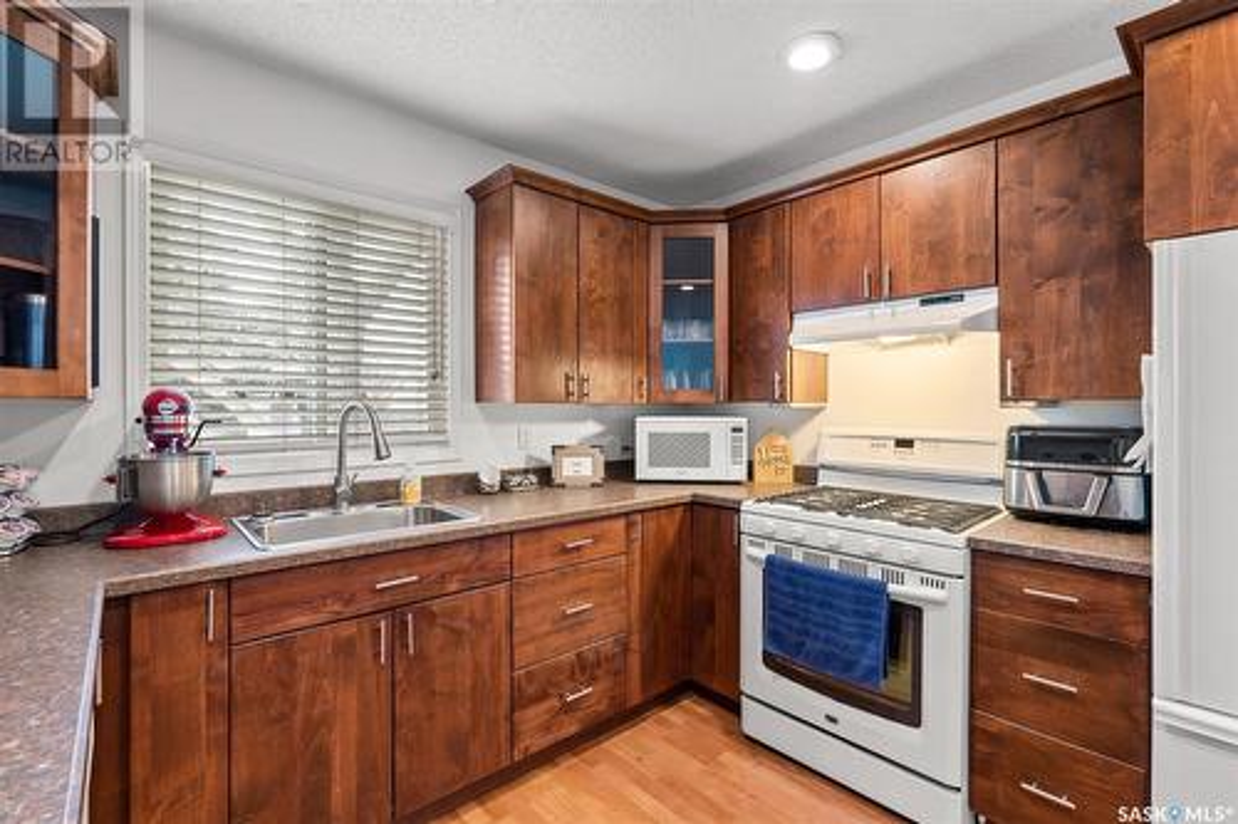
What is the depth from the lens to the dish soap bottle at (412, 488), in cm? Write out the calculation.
Edge pixels: (411, 466), (411, 505)
Physical size across the line of sight ≈ 15.0 cm
Size in the image = 505 - 466 = 39 px
Focal length ≈ 590 px
Depth = focal length × physical size / size in the image = 590 × 15.0 / 39 = 226.9 cm
